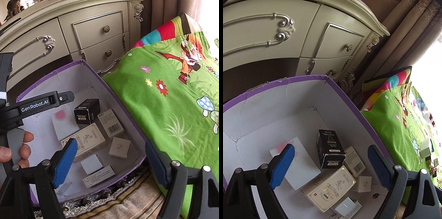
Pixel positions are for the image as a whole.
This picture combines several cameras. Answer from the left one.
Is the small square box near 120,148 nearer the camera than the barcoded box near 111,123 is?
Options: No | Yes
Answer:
Yes
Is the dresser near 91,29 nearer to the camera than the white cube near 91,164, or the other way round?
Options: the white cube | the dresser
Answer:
the white cube
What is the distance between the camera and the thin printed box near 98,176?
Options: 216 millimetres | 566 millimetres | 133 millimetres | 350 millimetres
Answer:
216 millimetres
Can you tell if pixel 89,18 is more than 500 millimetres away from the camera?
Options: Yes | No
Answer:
No
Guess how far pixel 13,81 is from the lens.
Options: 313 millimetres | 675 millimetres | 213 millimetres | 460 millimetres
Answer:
313 millimetres
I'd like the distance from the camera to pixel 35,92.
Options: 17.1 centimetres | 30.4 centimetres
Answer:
30.4 centimetres
